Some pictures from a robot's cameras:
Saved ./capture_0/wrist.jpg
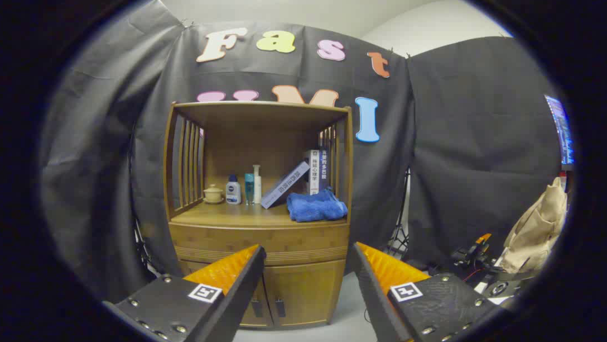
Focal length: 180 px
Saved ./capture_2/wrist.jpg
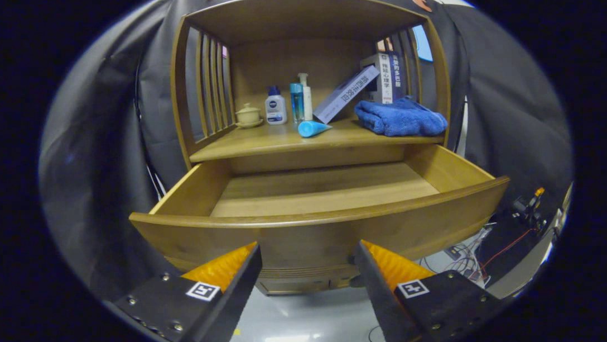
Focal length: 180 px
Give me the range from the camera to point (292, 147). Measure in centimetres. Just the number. 32.4
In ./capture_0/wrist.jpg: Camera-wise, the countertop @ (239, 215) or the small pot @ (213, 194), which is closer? countertop
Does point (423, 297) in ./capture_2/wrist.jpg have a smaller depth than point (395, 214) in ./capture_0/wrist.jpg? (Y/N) Y.
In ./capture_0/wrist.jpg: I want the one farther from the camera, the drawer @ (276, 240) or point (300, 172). point (300, 172)
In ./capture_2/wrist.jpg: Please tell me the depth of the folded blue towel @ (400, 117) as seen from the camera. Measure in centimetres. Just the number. 30.9
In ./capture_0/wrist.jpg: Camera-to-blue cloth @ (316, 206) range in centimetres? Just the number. 52.3
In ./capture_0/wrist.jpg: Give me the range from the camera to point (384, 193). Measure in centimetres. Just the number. 102.9
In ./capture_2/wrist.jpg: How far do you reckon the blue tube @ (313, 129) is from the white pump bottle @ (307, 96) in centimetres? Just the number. 27.2
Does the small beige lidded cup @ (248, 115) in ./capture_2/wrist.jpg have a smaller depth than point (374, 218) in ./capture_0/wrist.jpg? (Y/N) Y.
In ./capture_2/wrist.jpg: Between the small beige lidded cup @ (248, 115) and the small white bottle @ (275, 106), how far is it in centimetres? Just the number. 8.9
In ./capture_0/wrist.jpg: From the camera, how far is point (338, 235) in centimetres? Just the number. 51.9
